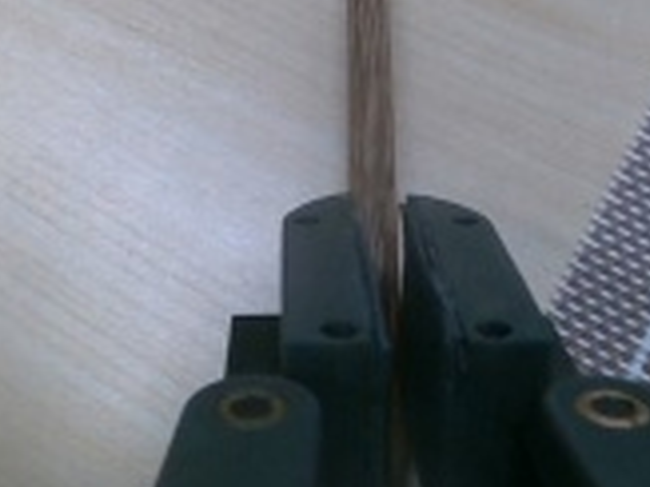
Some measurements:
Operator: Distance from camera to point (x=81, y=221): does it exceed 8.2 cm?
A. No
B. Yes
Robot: B.
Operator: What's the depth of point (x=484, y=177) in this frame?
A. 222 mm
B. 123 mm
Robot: B.
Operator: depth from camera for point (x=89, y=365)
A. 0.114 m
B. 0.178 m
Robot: A.
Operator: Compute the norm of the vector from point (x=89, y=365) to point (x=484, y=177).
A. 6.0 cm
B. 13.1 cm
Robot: A.
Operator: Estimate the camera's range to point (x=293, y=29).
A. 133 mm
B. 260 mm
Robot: A.
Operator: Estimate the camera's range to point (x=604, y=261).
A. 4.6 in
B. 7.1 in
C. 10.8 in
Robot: A.
